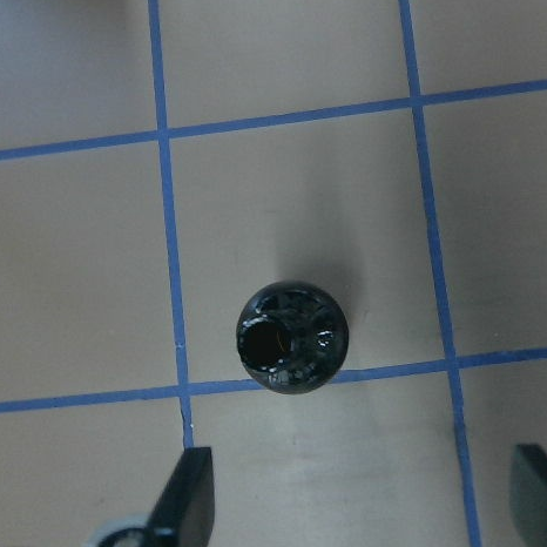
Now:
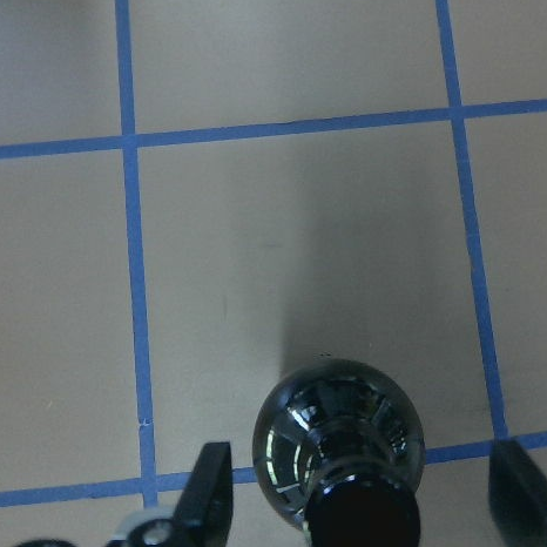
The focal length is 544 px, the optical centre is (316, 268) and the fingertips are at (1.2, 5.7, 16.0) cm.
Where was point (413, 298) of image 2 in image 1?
[381, 250]
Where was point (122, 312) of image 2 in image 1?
[161, 265]
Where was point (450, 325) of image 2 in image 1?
[410, 271]
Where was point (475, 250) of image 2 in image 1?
[431, 211]
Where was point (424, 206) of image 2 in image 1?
[390, 177]
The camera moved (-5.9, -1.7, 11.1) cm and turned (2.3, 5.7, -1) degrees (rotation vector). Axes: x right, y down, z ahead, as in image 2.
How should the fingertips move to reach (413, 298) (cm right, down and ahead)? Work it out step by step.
In image 1: (381, 250)
Lens distortion: small
Corrected for the turn = (381, 250) rotated by (-2.3, -5.7, 1) degrees = (327, 273)
Parallax in x = 327 - 413 = -86 px
Pixels from centre = 327 - 316 = 11 px
Depth = (focal length * move right - pixels from centre * move ahead) / parallax = (544 * (-5.9) - 11 * 11.1) / (-86) = (-3209.6 - 122.1) / (-86) = -3331.7 / (-86) = 38.7 cm
Right of the camera = (x - centre x) * depth / focal length = (413 - 316) * 38.7 / 544 = 6.9 cm
Down from the camera = (y - centre y) * depth / focal length = (298 - 268) * 38.7 / 544 = 2.1 cm
From the fingertips = (right, down, depth) - fingertips = (6.9, 2.1, 38.7) - (1.2, 5.7, 16.0) = (5.7, -3.6, 22.7) cm
Between the fingers? no
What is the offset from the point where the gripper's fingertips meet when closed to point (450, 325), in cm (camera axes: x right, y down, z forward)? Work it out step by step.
In image 1: (410, 271)
Lens distortion: small
Corrected for the turn = (410, 271) rotated by (-2.3, -5.7, 1) degrees = (355, 294)
Parallax in x = 355 - 450 = -95 px
Pixels from centre = 355 - 316 = 39 px
Depth = (focal length * move right - pixels from centre * move ahead) / parallax = (544 * (-5.9) - 39 * 11.1) / (-95) = (-3209.6 - 432.9) / (-95) = -3642.5 / (-95) = 38.3 cm
Right of the camera = (x - centre x) * depth / focal length = (450 - 316) * 38.3 / 544 = 9.4 cm
Down from the camera = (y - centre y) * depth / focal length = (325 - 268) * 38.3 / 544 = 4.0 cm
From the fingertips = (right, down, depth) - fingertips = (9.4, 4.0, 38.3) - (1.2, 5.7, 16.0) = (8.2, -1.7, 22.3) cm
Between the fingers? no
